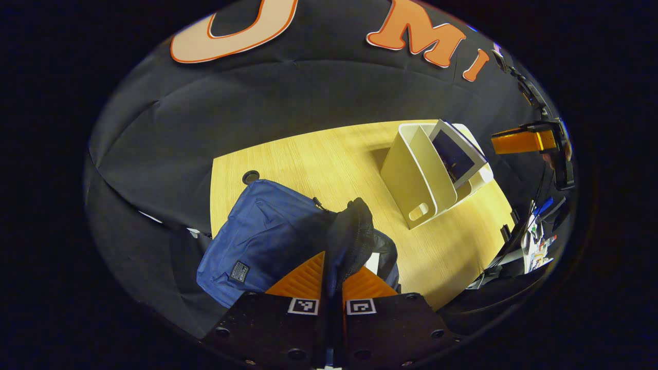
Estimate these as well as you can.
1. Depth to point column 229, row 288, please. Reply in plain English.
The range from the camera to point column 229, row 288 is 0.209 m.
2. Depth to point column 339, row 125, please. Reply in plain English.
The range from the camera to point column 339, row 125 is 0.573 m.
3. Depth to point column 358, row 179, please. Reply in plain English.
The range from the camera to point column 358, row 179 is 0.480 m.
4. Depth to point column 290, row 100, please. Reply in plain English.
The range from the camera to point column 290, row 100 is 0.380 m.
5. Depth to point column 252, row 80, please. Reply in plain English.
The range from the camera to point column 252, row 80 is 0.268 m.
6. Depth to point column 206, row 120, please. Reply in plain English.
The range from the camera to point column 206, row 120 is 0.309 m.
